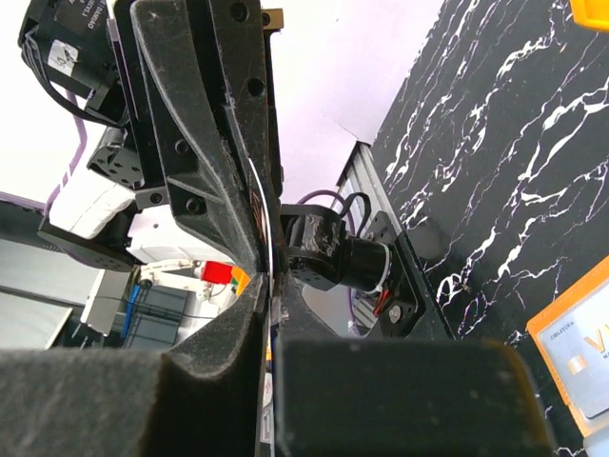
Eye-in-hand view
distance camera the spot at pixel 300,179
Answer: 788 mm
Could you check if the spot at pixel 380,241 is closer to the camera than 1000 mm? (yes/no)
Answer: yes
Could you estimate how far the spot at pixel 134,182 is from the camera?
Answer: 308 mm
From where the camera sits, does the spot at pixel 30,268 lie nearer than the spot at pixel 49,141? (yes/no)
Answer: no
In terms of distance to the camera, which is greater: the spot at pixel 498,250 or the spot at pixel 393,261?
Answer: the spot at pixel 393,261
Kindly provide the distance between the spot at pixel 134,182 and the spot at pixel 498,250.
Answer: 295 mm
